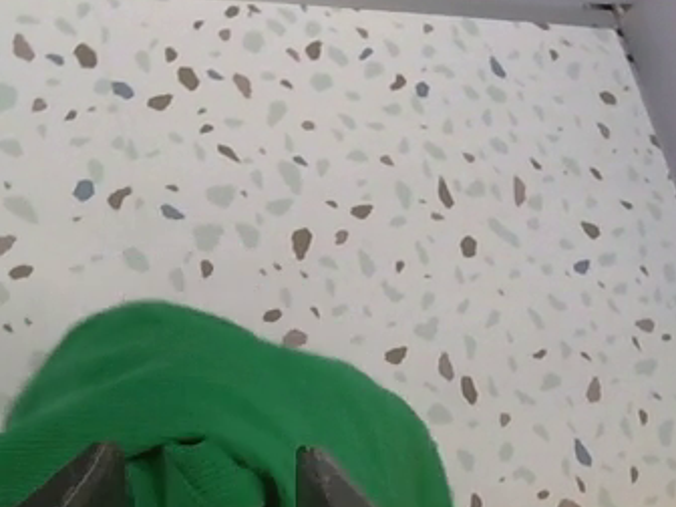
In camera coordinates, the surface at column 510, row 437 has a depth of 22 in.
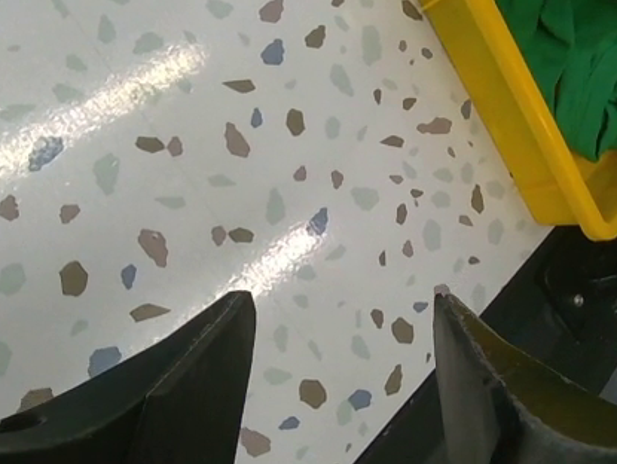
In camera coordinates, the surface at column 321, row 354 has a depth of 13 in.
